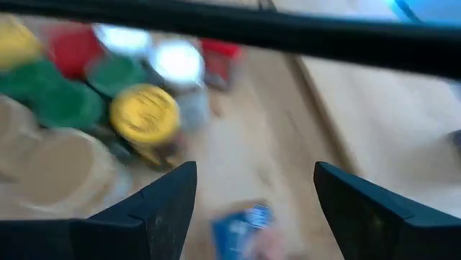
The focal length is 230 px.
Along the line the hand is pointing, how far ahead of the fingertips does the lids located at (148, 114) lie? Say it as you would aloud. Answer: Eight centimetres.
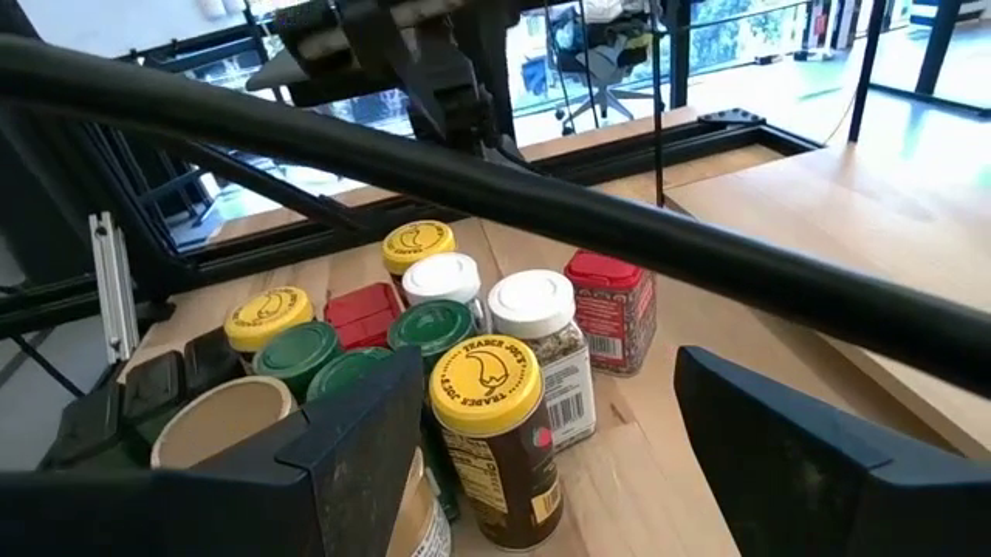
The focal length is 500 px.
Along the line the hand is pointing, how far ahead of the fingertips does the jars located at (493, 406) lie? Say it as you would aloud. Answer: Eight centimetres.
